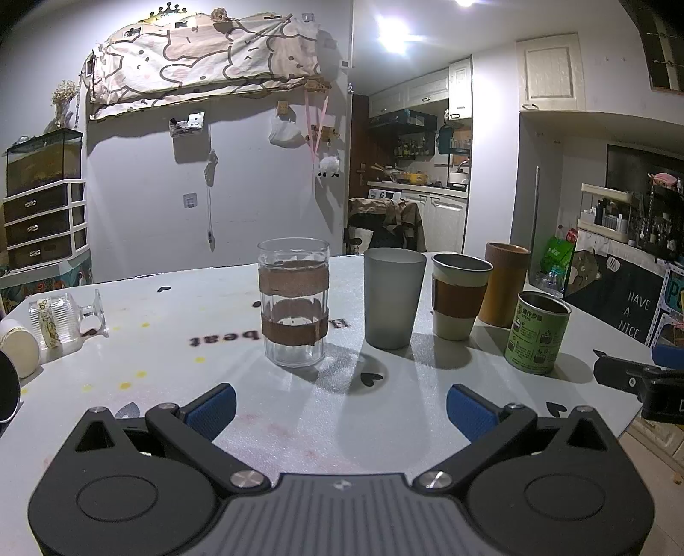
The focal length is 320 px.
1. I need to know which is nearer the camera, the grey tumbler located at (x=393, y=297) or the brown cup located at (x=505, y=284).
Should be the grey tumbler.
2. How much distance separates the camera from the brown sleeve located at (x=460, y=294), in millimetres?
About 378 millimeters.
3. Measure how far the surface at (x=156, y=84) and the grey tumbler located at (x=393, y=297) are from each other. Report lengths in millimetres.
They're about 1224 millimeters apart.
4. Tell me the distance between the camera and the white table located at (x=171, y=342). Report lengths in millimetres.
Close to 375 millimeters.
